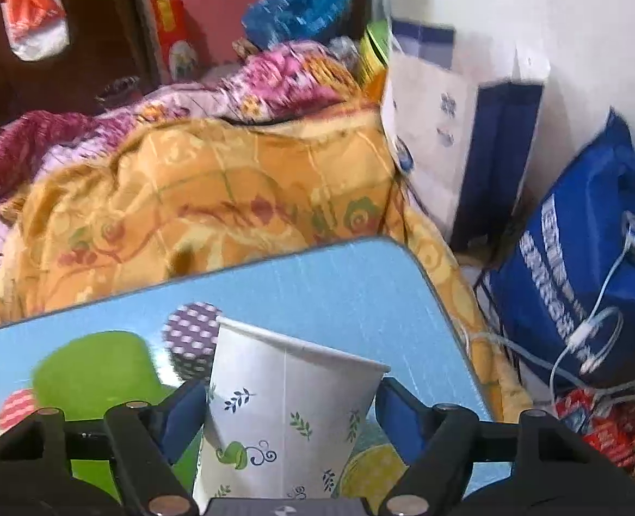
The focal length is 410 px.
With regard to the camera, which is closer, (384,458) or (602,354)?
(384,458)

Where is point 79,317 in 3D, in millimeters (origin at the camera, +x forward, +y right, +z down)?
(253, -170, 40)

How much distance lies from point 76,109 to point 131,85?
0.369 metres

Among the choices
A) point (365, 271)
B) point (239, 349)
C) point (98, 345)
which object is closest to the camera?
point (239, 349)

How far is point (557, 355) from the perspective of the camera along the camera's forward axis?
41.7 centimetres

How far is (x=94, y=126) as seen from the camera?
0.962 metres

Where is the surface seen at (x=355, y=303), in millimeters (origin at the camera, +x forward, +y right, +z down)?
(255, 24, 28)

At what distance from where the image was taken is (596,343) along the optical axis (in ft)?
1.224

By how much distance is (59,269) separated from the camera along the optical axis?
1.712 ft

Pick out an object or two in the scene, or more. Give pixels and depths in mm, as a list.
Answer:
- white paper cup (291, 412): 103 mm

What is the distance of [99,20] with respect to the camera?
1.599 m

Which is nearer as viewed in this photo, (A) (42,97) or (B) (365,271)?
(B) (365,271)

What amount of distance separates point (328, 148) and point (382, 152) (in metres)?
0.100

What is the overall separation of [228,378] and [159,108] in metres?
0.933

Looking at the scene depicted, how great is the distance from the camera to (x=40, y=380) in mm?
150

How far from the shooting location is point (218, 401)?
0.110 metres

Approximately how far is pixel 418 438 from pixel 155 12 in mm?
2354

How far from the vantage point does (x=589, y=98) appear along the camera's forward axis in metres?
0.471
